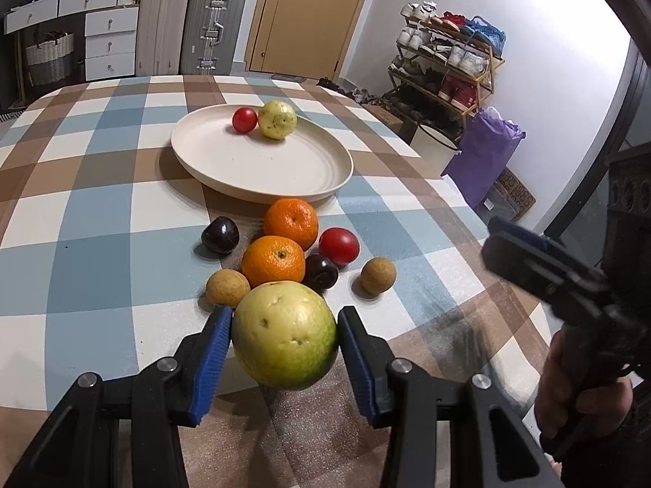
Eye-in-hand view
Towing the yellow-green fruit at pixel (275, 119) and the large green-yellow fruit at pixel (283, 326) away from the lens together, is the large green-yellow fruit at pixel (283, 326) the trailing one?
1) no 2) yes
2)
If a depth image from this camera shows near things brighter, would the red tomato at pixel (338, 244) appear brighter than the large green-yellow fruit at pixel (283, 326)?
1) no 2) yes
1)
